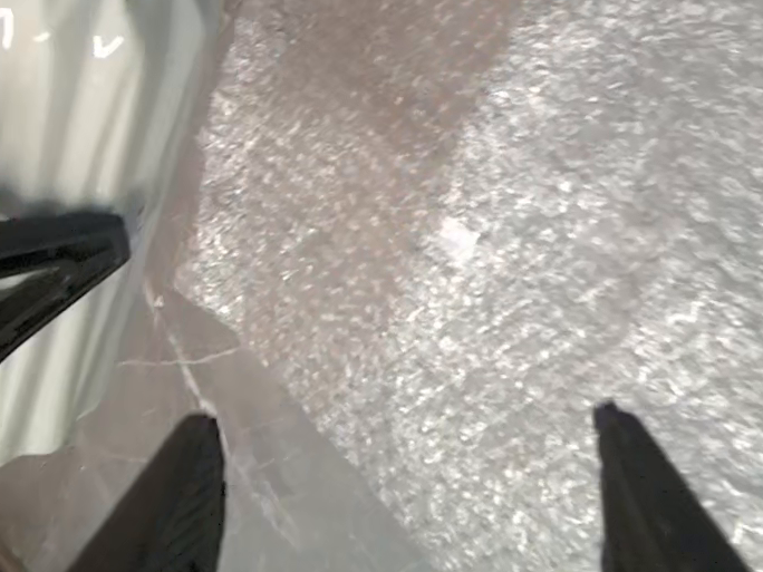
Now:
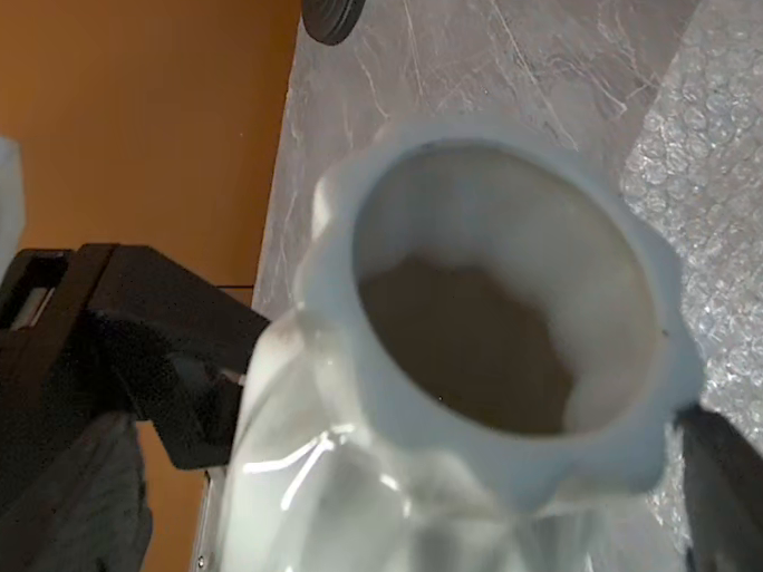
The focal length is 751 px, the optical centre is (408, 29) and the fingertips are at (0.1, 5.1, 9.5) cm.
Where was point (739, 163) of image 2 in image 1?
[310, 53]
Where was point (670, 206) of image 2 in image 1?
[262, 99]
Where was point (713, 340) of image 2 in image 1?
[297, 202]
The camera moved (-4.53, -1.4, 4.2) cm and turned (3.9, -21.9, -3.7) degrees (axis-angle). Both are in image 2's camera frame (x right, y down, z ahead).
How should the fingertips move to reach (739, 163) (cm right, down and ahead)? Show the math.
Match in image 1: (310, 53)
Lens distortion: small
Corrected for the turn = (310, 53) rotated by (-3.9, 21.9, 3.7) degrees = (599, 109)
Disparity in x = 599 - 739 = -140 px
Pixels from centre = 599 - 408 = 191 px
Depth = (focal length * move right - pixels from centre * move ahead) / disparity = (751 * (-4.53) - 191 * 4.2) / (-140) = (-3402.03 - 802.2) / (-140) = -4204.23 / (-140) = 30.0 cm
Right of the camera ≈ 13.2 cm
Down from the camera ≈ 5.0 cm
Offset = (right, down, depth) - fingertips = (13.2, 5.0, 30.0) - (0.1, 5.1, 9.5) = (13.1, -0.1, 20.5) cm
Between the fingers? no
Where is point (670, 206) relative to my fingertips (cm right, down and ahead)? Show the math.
Match in image 1: (262, 99)
Lens distortion: small
Corrected for the turn = (262, 99) rotated by (-3.9, 21.9, 3.7) degrees = (547, 151)
Disparity in x = 547 - 670 = -123 px
Pixels from centre = 547 - 408 = 139 px
Depth = (focal length * move right - pixels from centre * move ahead) / disparity = (751 * (-4.53) - 139 * 4.2) / (-123) = (-3402.03 - 583.8) / (-123) = -3985.83 / (-123) = 32.4 cm
Right of the camera ≈ 11.3 cm
Down from the camera ≈ 7.1 cm
Offset = (right, down, depth) - fingertips = (11.3, 7.1, 32.4) - (0.1, 5.1, 9.5) = (11.2, 2.0, 22.9) cm
Between the fingers? no
